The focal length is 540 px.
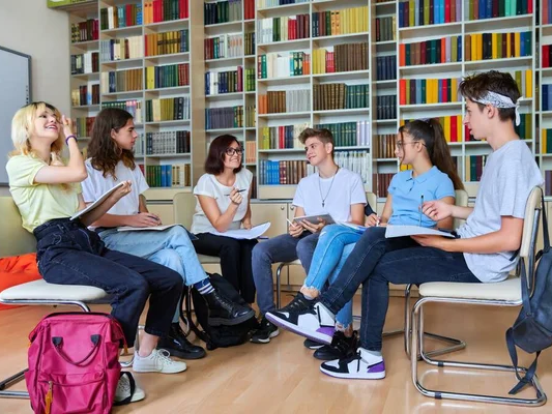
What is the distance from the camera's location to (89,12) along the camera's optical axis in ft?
18.0

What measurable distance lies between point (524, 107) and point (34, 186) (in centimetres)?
368

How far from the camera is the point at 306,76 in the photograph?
4.55 meters

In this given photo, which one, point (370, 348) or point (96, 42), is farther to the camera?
point (96, 42)

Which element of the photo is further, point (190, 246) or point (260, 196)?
point (260, 196)

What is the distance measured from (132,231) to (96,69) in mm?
3417

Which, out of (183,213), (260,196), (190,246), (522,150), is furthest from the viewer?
(260,196)

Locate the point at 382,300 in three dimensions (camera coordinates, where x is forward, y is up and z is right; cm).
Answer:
(213, -37, 42)

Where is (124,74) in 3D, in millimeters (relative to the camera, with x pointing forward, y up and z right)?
(5138, 1257, -1429)

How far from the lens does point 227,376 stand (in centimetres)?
223

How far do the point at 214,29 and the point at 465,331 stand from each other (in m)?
3.52

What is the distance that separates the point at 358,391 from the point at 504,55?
3096 mm

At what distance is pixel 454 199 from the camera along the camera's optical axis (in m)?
2.50

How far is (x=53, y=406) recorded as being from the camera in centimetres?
172

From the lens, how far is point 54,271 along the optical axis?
1973 mm

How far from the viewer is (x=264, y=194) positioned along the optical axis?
15.4ft

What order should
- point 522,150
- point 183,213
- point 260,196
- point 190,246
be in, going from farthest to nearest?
point 260,196 → point 183,213 → point 190,246 → point 522,150

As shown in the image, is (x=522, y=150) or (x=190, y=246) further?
(x=190, y=246)

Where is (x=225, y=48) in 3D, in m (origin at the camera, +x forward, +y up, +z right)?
(4.91, 1.43, -0.46)

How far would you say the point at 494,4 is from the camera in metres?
4.07

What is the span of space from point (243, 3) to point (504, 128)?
11.1 ft

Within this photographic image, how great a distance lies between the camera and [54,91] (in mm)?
5232

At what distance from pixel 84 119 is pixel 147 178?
40.1 inches
